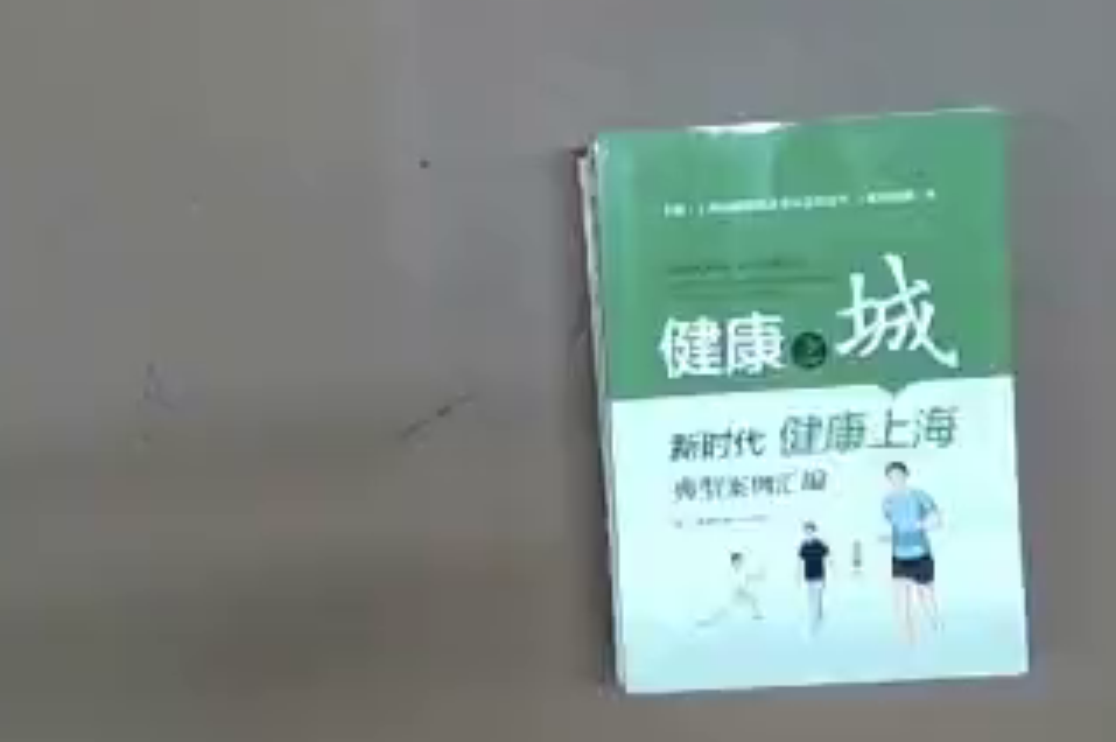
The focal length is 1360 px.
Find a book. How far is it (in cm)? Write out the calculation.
Position in the image: (795, 274)
Edge pixels: (792, 124), (818, 683)
Size in pixels = sqrt((818 - 792)^2 + (683 - 124)^2) = 560 px
Real size ≈ 23.6 cm
Depth = focal length * real size / size in pixels = 1360 * 23.6 / 560 = 57.3 cm
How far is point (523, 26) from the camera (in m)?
0.608
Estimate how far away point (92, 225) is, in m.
0.612
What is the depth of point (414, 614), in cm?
62.0
